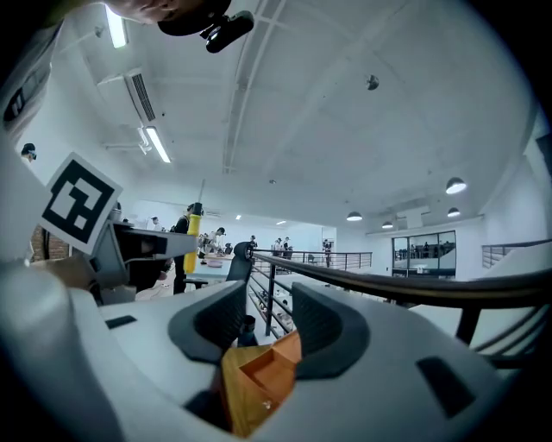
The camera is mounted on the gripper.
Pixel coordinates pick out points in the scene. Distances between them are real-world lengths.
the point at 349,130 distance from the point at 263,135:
1.89 m
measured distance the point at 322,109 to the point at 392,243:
6.88 m
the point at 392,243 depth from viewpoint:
5.20 m
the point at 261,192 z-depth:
4.50 m
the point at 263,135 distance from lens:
2.66 m
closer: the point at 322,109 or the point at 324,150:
the point at 322,109
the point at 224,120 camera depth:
2.02 m
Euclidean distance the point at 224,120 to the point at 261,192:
2.69 m
